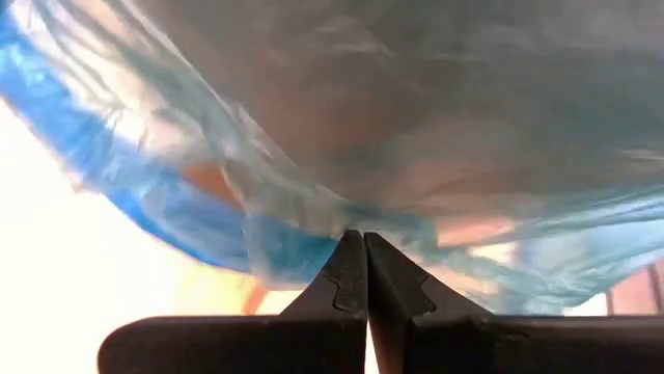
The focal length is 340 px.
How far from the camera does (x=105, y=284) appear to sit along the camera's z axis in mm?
179

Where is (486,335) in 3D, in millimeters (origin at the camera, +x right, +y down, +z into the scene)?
(16, 16, 36)

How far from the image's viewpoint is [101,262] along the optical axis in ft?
0.590

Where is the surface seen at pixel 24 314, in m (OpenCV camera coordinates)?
(-0.150, 0.060, 0.160)

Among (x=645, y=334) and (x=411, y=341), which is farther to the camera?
(x=411, y=341)

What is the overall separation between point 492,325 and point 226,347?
0.028 m

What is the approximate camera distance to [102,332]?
0.564ft

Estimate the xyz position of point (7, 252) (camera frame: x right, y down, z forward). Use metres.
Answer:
(-0.163, 0.031, 0.166)

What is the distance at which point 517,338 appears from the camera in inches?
1.39

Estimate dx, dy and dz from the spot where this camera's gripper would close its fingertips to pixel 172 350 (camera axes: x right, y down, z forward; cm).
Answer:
(-2.7, -0.2, -7.5)

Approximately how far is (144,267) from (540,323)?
20.0 centimetres

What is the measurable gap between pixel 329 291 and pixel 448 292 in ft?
0.077

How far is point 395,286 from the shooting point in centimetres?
6.9

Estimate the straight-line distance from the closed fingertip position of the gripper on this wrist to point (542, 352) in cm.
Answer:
7.5

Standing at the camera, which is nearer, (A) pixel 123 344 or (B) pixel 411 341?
(A) pixel 123 344

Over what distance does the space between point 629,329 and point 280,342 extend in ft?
0.121

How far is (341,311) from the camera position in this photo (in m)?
0.058

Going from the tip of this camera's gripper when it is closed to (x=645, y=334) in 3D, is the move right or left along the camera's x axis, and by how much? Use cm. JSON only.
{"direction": "right", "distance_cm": 2.3}

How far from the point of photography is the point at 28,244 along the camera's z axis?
17.1 centimetres

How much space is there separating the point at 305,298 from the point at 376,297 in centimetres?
2.2

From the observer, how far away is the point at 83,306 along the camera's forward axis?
0.565 feet

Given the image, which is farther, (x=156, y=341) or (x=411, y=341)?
(x=411, y=341)

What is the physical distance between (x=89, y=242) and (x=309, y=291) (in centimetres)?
16.9

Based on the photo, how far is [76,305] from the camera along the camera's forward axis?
0.561ft
